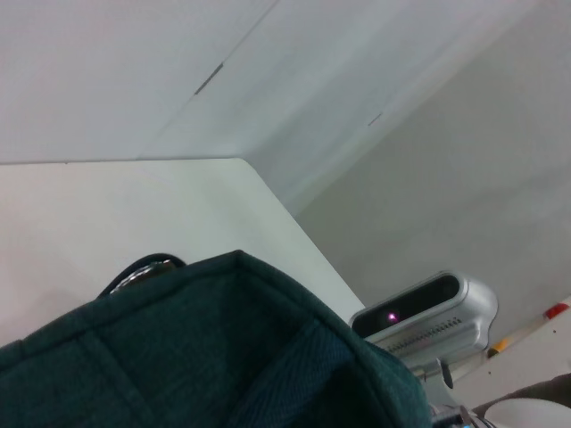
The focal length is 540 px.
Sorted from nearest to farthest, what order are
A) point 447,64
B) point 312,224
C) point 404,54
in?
point 404,54, point 447,64, point 312,224

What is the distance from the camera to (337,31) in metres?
0.657

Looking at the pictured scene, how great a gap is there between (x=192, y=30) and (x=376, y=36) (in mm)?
385

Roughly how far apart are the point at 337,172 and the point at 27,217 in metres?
1.203

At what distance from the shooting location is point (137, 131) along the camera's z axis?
21.28 inches

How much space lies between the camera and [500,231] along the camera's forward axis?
155.0 cm

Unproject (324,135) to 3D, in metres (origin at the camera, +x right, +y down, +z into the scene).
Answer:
(0.086, -0.159, 1.055)

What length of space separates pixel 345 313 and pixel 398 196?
3.082ft

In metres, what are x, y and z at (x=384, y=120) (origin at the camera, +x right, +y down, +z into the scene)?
(0.262, -0.239, 1.355)

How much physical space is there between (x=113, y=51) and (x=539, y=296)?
1481 mm

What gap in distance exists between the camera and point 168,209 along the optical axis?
1.911ft

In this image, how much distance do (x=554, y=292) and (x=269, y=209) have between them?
112.4 cm

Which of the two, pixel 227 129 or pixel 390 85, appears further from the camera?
pixel 390 85

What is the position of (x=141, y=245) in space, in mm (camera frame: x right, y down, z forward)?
(-130, 27, 510)

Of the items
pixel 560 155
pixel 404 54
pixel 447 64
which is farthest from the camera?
pixel 560 155

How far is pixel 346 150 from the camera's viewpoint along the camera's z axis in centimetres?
134.9

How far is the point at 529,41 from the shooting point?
144.0cm

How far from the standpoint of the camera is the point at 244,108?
0.669 meters

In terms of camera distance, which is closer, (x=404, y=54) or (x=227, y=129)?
(x=227, y=129)

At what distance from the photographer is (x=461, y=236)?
1583 mm

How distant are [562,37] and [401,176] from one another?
53.9 centimetres

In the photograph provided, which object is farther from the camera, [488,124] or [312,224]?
[312,224]

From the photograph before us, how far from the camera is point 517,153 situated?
1500 mm
